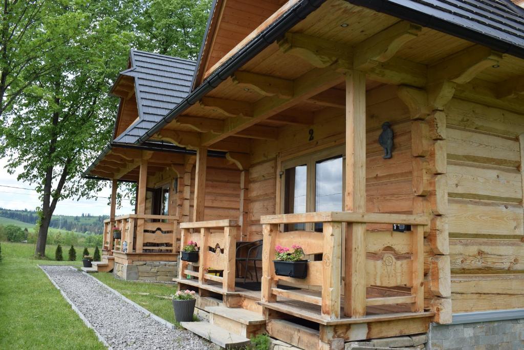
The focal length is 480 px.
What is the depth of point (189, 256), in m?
7.352
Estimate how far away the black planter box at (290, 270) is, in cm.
444.5
